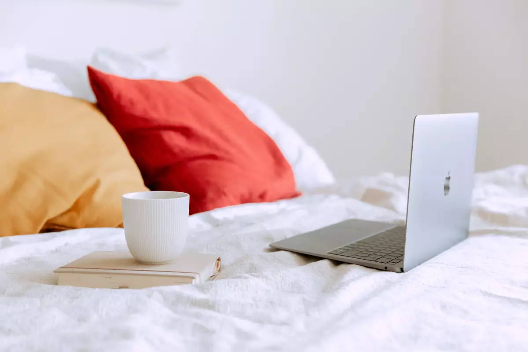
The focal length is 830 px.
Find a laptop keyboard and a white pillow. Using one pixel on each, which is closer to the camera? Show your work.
Laptop keyboard: pixel (377, 247), depth ≈ 111.6 cm
White pillow: pixel (249, 105), depth ≈ 175.9 cm
Compare the depths: 111.6 < 175.9
Closer to the camera: laptop keyboard
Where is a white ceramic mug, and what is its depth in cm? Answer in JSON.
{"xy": [155, 225], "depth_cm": 97.8}
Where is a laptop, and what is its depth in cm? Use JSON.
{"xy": [423, 204], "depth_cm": 106.9}
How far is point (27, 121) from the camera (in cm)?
126.9
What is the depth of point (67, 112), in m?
1.348
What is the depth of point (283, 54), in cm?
234.6
